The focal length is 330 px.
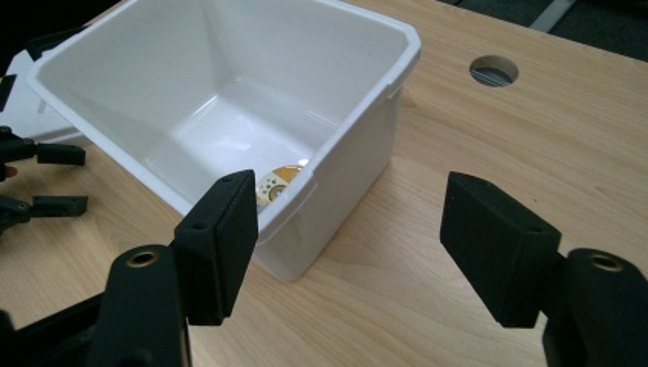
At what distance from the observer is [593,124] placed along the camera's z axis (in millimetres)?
306

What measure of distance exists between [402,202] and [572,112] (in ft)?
0.63

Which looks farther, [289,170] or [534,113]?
[534,113]

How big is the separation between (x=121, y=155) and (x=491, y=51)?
1.236ft

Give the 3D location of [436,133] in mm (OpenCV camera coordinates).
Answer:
(110, -48, 323)

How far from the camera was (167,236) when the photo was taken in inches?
11.95

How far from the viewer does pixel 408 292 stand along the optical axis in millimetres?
253

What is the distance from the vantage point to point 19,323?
27.9 centimetres

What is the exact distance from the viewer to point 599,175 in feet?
0.92

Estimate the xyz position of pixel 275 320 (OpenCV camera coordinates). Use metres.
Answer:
(-0.037, 0.106, 0.255)

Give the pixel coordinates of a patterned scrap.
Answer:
[274, 185]

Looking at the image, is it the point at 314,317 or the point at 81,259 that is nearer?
the point at 314,317

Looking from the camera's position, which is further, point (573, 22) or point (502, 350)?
point (573, 22)

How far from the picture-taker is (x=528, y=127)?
1.030 ft

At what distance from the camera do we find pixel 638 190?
0.888 ft

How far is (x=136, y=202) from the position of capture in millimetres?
326

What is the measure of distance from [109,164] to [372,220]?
286mm

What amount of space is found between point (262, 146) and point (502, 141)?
232mm
